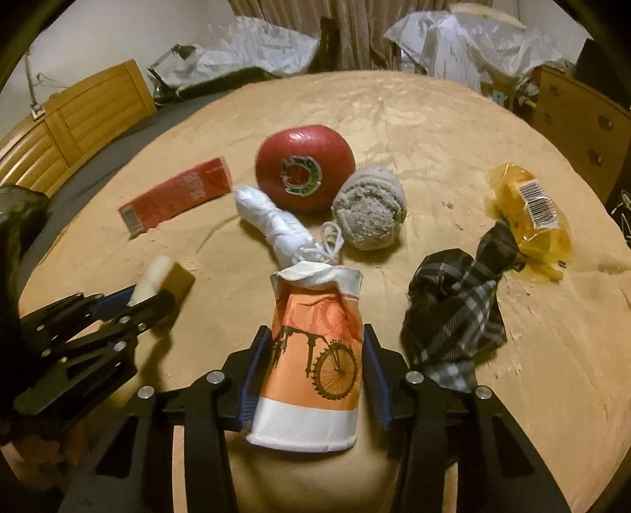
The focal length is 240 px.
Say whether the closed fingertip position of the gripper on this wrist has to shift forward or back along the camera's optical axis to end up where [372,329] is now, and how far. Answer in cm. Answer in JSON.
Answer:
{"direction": "back", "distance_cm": 2.0}

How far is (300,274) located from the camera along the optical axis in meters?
0.111

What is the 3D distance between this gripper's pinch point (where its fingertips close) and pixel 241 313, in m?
0.052

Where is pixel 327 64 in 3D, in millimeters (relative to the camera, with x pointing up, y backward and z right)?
(1715, -1516, 93)

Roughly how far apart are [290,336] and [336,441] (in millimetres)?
49

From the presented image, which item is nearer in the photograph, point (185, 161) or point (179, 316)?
point (179, 316)

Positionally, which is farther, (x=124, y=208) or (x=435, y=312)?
(x=124, y=208)

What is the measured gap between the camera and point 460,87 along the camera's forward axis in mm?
633

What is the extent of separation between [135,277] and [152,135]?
0.815 meters

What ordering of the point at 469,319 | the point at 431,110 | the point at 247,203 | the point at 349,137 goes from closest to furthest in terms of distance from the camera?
the point at 469,319
the point at 247,203
the point at 349,137
the point at 431,110

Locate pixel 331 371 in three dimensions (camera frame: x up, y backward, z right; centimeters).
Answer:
(-4.3, -9.4, 0.6)

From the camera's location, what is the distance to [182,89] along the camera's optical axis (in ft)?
3.600

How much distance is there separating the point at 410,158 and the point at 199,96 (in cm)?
157.8

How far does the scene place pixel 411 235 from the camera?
0.553 ft

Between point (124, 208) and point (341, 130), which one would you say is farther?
point (341, 130)

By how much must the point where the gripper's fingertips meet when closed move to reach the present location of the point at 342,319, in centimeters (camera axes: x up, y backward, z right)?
(1.3, 2.2, 1.1)

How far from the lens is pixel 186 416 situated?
0.053 metres

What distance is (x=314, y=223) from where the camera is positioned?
184 mm

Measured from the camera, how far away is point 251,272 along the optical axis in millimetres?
166

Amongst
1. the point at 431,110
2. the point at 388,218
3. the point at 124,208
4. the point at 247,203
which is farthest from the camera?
the point at 431,110

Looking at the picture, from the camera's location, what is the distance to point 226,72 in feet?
3.981

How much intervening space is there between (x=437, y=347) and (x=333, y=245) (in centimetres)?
8.9

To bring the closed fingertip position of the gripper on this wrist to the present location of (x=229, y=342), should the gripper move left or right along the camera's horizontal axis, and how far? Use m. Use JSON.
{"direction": "left", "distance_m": 0.054}

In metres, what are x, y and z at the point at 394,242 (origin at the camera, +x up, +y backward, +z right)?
(0.017, -0.165, 0.055)

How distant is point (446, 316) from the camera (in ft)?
0.301

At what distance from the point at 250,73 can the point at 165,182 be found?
5.177ft

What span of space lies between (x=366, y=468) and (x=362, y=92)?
2.400 ft
